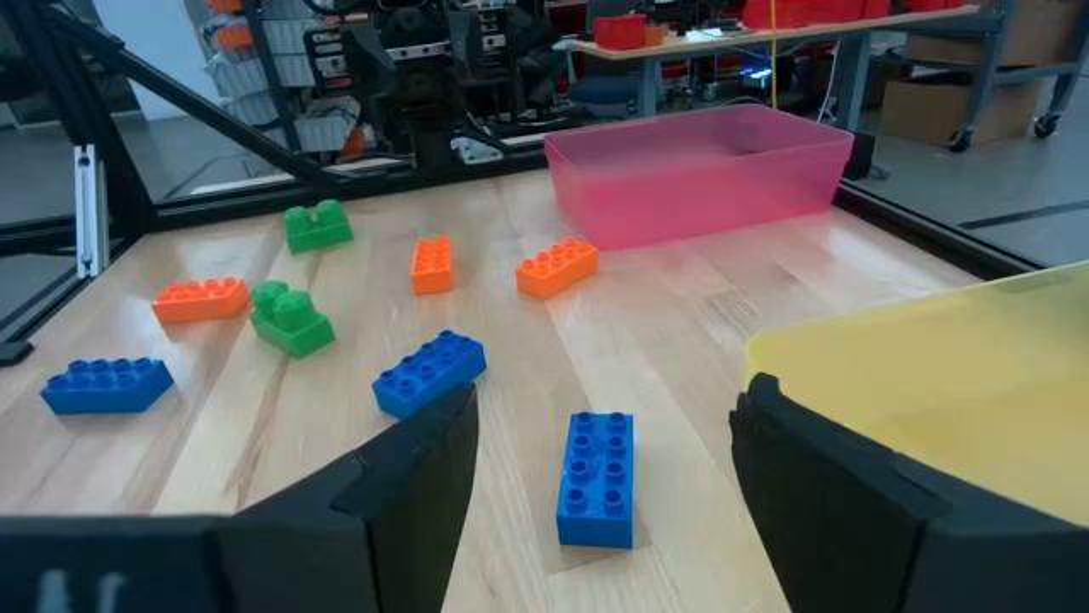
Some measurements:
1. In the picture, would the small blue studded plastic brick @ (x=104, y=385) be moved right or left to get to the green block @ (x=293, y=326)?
Right
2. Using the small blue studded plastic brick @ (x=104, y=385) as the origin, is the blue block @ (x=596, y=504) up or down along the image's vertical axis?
Down
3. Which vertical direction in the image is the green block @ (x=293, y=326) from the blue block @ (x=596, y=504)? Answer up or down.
Up
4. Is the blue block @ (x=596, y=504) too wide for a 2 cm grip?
Yes
